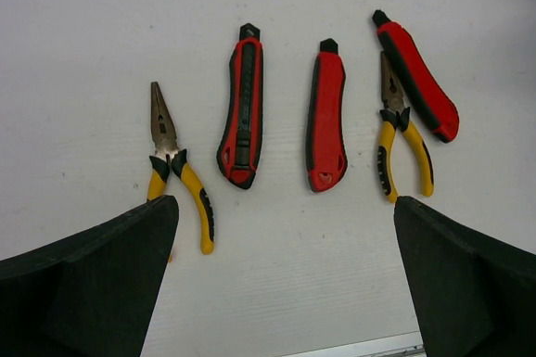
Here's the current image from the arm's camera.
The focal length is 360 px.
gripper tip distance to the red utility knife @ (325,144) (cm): 20.1
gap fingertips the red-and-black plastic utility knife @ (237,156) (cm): 18.7
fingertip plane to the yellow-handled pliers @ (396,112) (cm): 19.7
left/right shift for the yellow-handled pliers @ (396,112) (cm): right 10.7
